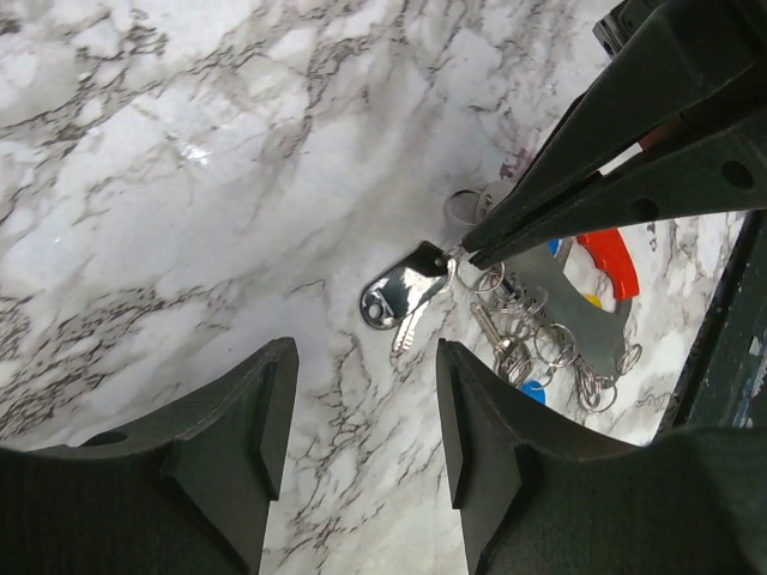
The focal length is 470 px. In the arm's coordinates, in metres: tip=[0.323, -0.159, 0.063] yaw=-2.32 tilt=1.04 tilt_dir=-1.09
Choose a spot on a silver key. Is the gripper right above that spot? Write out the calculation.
Silver key: pixel (405, 334)
Where the gripper would land: (312, 347)
Error right in the image ≈ 0.045 m
Error up in the image ≈ 0.005 m
Image right, in the arm's axes = (cos(yaw), sin(yaw)) = (cos(-2.32), sin(-2.32)) = (-0.681, -0.732)
Image up, in the arm's axes = (-sin(yaw), cos(yaw)) = (0.732, -0.681)
Move = error right * image right + error up * image up = 0.045 * (-0.681, -0.732) + 0.005 * (0.732, -0.681) = (-0.027, -0.036) m
Goal = tip + move = (0.323, -0.159) + (-0.027, -0.036) = (0.296, -0.195) m
Distance to move = sqrt((-0.027)^2 + (-0.036)^2) = 0.045 m
Lined up (within 0.02 m)? 0.045 >= 0.02, so no
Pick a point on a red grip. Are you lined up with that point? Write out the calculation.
Red grip: pixel (605, 246)
Where the gripper would land: (312, 347)
Error right in the image ≈ 0.185 m
Error up in the image ≈ 0.057 m
Image right, in the arm's axes = (cos(yaw), sin(yaw)) = (cos(-2.32), sin(-2.32)) = (-0.681, -0.732)
Image up, in the arm's axes = (-sin(yaw), cos(yaw)) = (0.732, -0.681)
Move = error right * image right + error up * image up = 0.185 * (-0.681, -0.732) + 0.057 * (0.732, -0.681) = (-0.084, -0.174) m
Goal = tip + move = (0.323, -0.159) + (-0.084, -0.174) = (0.239, -0.333) m
Distance to move = sqrt((-0.084)^2 + (-0.174)^2) = 0.193 m
Lined up (within 0.02 m)? 0.193 >= 0.02, so no
